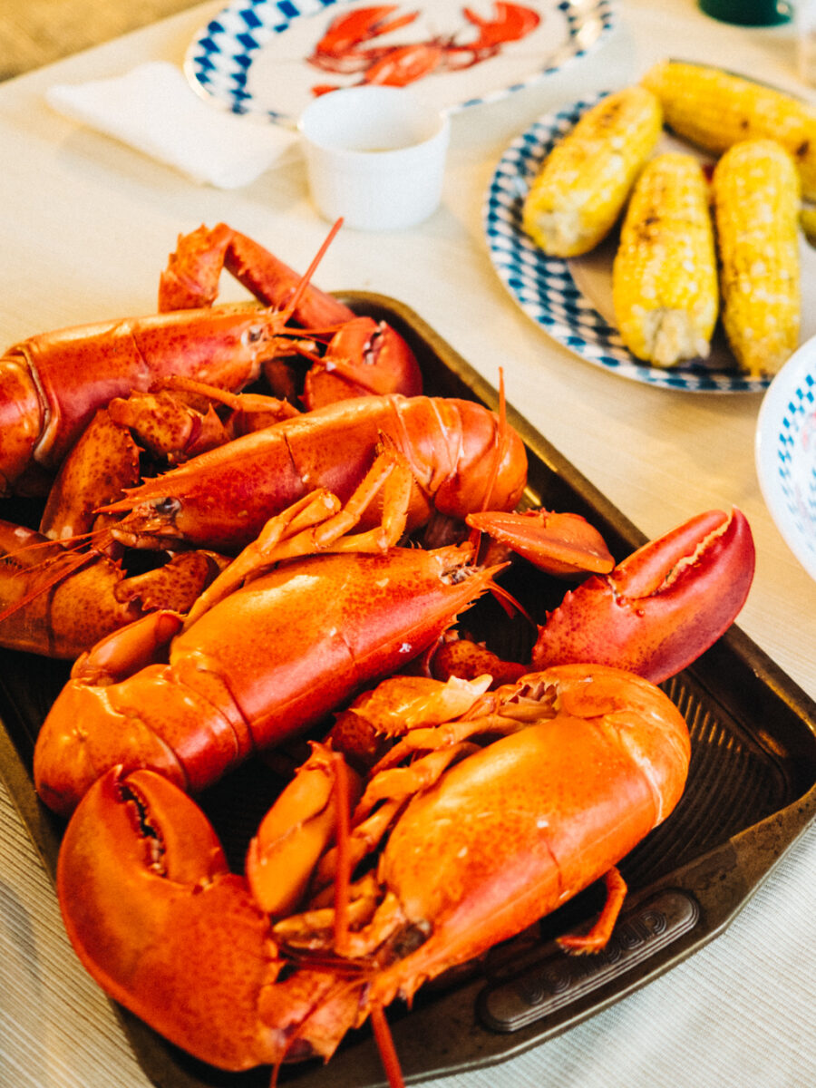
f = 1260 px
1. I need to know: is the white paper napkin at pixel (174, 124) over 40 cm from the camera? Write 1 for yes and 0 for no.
1
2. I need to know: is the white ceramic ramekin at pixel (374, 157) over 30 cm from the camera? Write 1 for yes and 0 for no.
1
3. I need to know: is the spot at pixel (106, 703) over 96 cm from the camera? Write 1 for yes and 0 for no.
0
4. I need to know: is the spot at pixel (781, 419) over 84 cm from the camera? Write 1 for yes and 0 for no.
0
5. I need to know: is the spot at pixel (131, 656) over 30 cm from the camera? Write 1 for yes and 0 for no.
1
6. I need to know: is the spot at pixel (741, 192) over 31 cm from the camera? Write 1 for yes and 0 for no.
1
